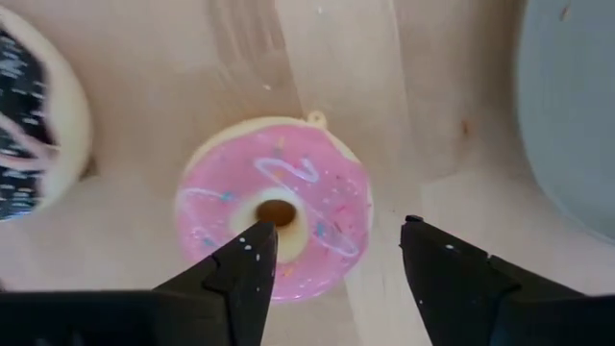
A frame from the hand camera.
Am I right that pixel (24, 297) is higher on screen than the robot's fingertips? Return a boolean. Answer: False.
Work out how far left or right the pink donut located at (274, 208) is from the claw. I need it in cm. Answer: Left 2.5 centimetres.
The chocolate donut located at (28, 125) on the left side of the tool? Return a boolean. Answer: True
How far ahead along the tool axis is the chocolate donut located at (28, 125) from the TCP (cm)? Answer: Around 1.1 centimetres.
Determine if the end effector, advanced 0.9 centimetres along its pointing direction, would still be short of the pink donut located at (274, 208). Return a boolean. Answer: True
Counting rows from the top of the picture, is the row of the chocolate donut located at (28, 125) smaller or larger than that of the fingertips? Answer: Smaller.
